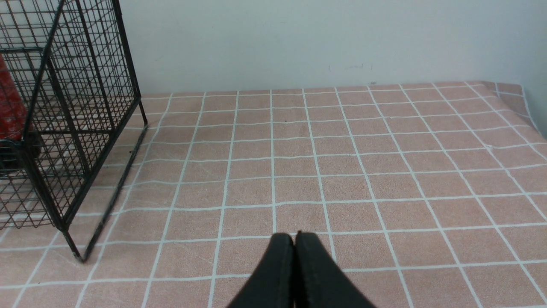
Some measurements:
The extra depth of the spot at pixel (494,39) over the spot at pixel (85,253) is 0.288 meters.
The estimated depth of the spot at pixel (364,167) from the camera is 0.503 meters.
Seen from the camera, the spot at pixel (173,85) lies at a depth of 0.701 meters.
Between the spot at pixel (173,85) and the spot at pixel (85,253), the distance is 0.391 meters.
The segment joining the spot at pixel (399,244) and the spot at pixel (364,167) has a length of 0.133 meters.
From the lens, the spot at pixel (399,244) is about 0.394 meters away.
